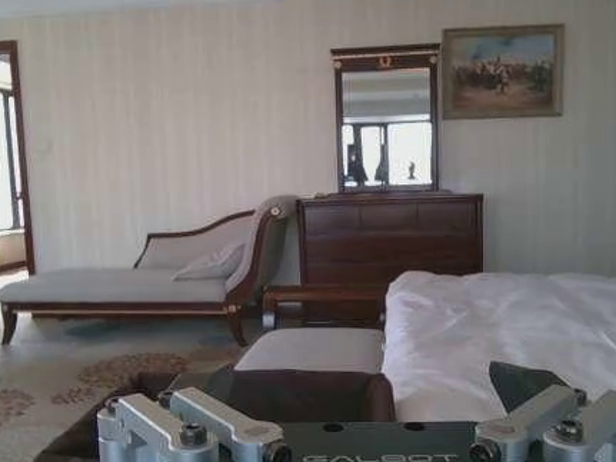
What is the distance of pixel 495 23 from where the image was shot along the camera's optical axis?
368.0 cm

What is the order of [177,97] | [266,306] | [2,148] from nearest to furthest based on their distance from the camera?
[266,306] → [177,97] → [2,148]

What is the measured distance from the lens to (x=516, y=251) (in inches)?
148.80

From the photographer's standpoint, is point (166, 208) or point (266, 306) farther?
point (166, 208)

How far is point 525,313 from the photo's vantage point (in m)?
1.360

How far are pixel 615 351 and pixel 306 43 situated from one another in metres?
3.214

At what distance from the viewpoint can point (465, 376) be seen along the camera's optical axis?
3.033 feet

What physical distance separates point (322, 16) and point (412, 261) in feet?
5.761

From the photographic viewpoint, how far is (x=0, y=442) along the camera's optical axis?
2.139 m

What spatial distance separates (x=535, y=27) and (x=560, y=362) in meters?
3.235

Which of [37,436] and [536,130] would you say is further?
[536,130]

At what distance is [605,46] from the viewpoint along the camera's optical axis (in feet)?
11.828

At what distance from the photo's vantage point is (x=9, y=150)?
5.075 meters

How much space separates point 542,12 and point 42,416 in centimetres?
367.3

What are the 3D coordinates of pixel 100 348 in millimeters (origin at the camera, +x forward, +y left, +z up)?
(3327, 1211, -689)

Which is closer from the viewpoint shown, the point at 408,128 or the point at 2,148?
the point at 408,128

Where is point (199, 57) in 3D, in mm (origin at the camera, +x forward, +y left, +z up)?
(3930, 743, 1187)

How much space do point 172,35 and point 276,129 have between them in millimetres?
970

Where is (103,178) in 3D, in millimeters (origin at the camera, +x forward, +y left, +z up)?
(4077, 1451, 374)

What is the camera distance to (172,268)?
12.819 ft

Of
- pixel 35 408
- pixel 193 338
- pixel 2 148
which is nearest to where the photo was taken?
pixel 35 408

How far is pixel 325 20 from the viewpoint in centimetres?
380.8

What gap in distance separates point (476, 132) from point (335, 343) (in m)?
2.454
